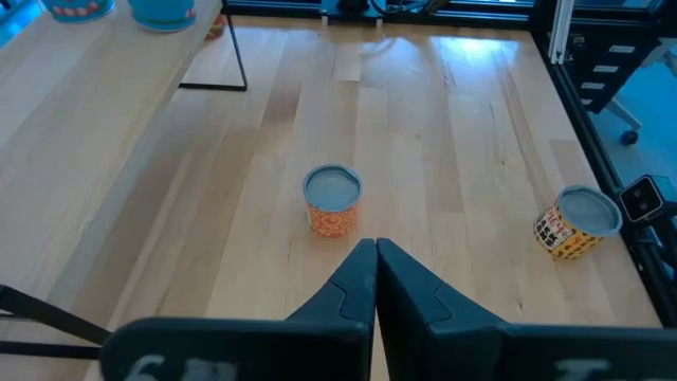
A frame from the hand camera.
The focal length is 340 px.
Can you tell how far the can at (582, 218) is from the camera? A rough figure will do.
36 cm
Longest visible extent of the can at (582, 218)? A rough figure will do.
9 cm
